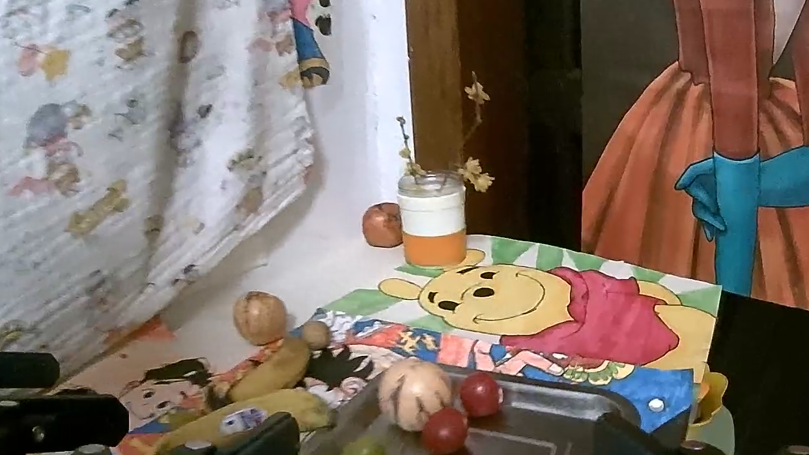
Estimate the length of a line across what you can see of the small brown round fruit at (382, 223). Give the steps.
Actual size ≈ 6.0 cm
Edge pixels: (382, 203), (382, 247)
Size in pixels = 247 − 203 = 44 px
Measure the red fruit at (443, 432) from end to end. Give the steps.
Actual size ≈ 3.2 cm
Edge pixels: (423, 443), (467, 421)
Size in pixels = √((467 − 423)² + (443 − 421)²) = 49 px
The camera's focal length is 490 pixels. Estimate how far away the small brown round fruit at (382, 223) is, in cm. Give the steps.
Depth = focal length × actual size ÷ size in pixels = 490 × 6.0 ÷ 44 = 66.8 cm
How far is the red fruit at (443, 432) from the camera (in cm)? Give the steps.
Depth = focal length × actual size ÷ size in pixels = 490 × 3.2 ÷ 49 = 32.0 cm
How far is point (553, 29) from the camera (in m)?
0.665
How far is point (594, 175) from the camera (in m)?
0.737
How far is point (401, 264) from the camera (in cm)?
60.5
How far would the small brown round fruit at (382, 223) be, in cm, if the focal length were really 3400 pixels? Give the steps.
Depth = focal length × actual size ÷ size in pixels = 3400 × 6.0 ÷ 44 = 463.6 cm
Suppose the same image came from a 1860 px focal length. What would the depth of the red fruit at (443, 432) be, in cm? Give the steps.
Depth = focal length × actual size ÷ size in pixels = 1860 × 3.2 ÷ 49 = 121.5 cm
